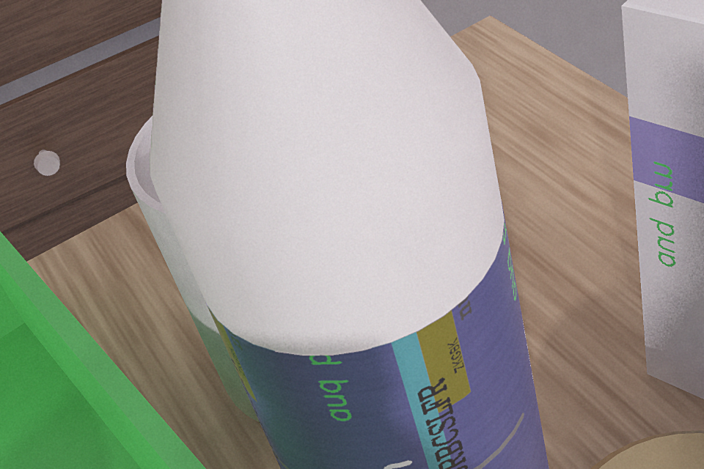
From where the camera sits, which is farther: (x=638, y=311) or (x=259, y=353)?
(x=638, y=311)

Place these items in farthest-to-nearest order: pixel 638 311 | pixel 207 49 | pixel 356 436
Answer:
pixel 638 311 > pixel 356 436 > pixel 207 49

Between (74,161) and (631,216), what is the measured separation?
881 mm

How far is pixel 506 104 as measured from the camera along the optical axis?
1.781 feet

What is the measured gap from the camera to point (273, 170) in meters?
0.212

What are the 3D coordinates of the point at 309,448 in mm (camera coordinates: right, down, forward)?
(-11, 53, 269)

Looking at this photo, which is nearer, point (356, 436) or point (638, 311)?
point (356, 436)

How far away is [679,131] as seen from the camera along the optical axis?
31.4 cm

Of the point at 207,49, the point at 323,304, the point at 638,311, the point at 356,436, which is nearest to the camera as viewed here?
the point at 207,49

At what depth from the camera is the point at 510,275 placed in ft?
0.868

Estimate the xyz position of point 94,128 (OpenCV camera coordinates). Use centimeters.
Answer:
(-28.7, -11.8, 121.8)

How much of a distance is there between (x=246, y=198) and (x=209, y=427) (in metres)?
0.234

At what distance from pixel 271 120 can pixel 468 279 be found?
0.062 m

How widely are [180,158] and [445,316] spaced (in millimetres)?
67

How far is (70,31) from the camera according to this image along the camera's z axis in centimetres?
117.2

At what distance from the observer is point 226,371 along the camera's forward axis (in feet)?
1.356

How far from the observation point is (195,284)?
378mm

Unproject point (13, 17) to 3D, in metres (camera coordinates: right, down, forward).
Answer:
(-0.352, -0.226, 1.137)

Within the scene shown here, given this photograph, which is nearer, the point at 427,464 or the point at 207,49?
the point at 207,49

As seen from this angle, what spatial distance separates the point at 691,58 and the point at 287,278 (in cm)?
13.8

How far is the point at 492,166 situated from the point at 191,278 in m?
0.161

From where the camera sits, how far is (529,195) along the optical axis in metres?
0.490

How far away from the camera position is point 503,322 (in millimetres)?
262
